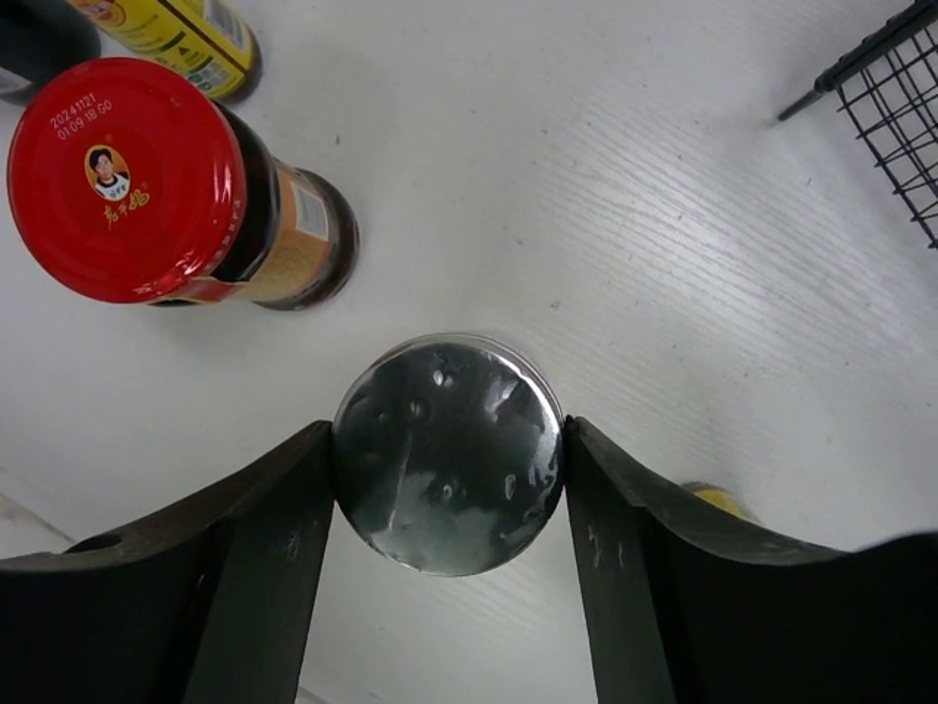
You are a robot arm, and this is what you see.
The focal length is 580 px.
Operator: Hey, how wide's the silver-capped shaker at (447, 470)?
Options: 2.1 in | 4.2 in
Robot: 2.1 in
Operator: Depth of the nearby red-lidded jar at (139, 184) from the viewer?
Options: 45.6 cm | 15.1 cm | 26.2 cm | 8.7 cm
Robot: 15.1 cm
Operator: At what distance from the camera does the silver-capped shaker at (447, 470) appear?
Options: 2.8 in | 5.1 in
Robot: 5.1 in
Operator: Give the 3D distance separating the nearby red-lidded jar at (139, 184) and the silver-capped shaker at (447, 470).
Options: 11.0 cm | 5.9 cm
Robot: 11.0 cm
